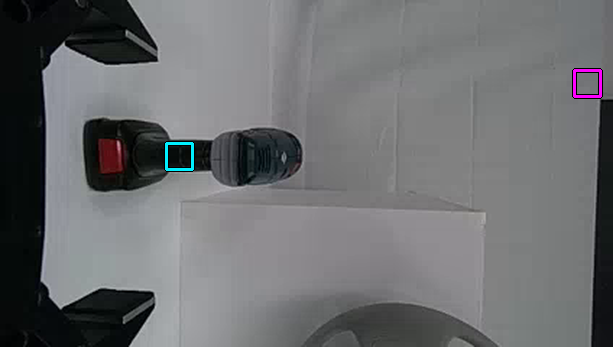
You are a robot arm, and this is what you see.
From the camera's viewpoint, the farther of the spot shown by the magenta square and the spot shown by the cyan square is the spot shown by the magenta square.
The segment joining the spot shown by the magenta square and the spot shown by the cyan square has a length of 1175 mm.
